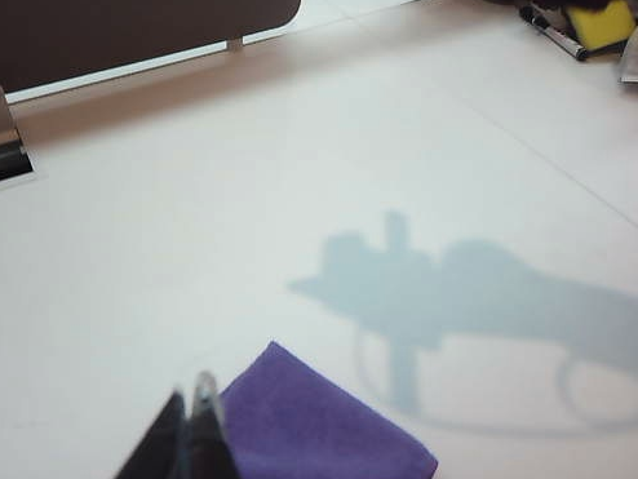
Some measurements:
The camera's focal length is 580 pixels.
Q: Project the fingertip-to-cloth at [326, 438] vector onto the approach axis: how long is it (centimeters)? Roughly is fine. Return JSON.
A: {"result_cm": 21}
Q: In this camera frame, is the cloth at [326, 438] above or below where the gripper is pointing, i.e. should it move up or down? Return JSON.
A: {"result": "down"}
Q: How far to the side of the end effector does the cloth at [326, 438] lie (centimeters)? Roughly is fine. Return JSON. Use signs: + is right.
A: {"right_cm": 6}
